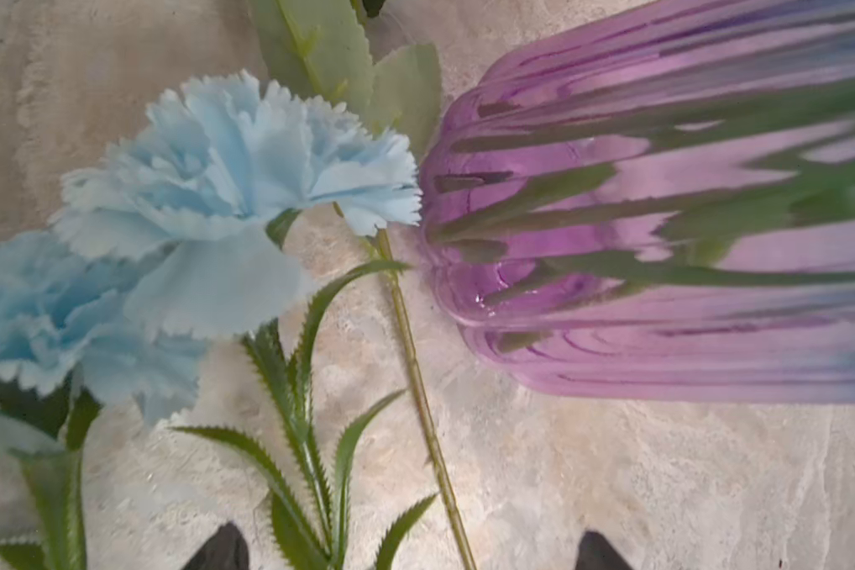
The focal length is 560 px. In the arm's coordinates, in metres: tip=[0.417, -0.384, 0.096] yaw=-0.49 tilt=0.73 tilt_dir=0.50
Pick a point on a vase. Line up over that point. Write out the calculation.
Vase: at (847, 193)
Spot straight below the gripper: (302, 442)
Offset right in the picture ≈ 0.056 m
Offset up in the picture ≈ 0.054 m
Picture right, in the arm's axes = (cos(yaw), sin(yaw)) = (cos(-0.49), sin(-0.49)) = (0.882, -0.471)
Picture up, in the arm's axes = (-sin(yaw), cos(yaw)) = (0.471, 0.882)
Move = offset right · picture right + offset up · picture up = 0.056 · (0.882, -0.471) + 0.054 · (0.471, 0.882) = (0.075, 0.021) m
Target = tip + move = (0.417, -0.384) + (0.075, 0.021) = (0.492, -0.363) m
Length of the move = √(0.075² + 0.021²) = 0.078 m
Lined up already (within 0.02 m)? 0.078 ≥ 0.02, so no
